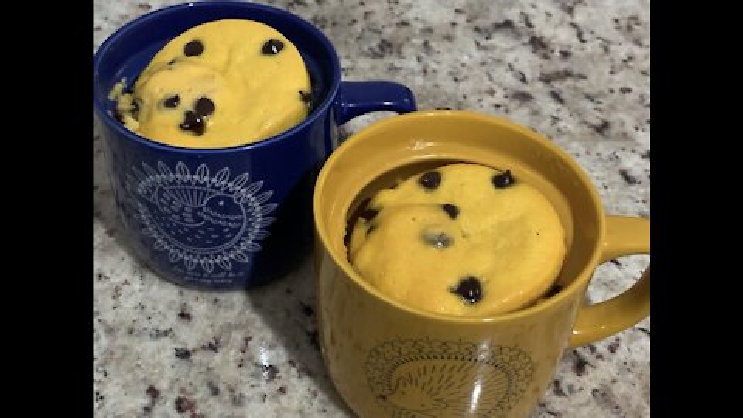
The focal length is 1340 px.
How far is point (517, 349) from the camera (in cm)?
40.4
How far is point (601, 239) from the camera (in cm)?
41.7
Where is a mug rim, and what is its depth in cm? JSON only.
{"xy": [462, 119], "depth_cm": 45.3}
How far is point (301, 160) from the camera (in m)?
0.451
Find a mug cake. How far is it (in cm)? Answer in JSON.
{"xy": [460, 242], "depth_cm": 42.2}
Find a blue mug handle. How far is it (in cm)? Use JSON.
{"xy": [372, 99], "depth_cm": 47.8}
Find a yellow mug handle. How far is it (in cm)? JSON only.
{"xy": [629, 299], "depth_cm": 44.2}
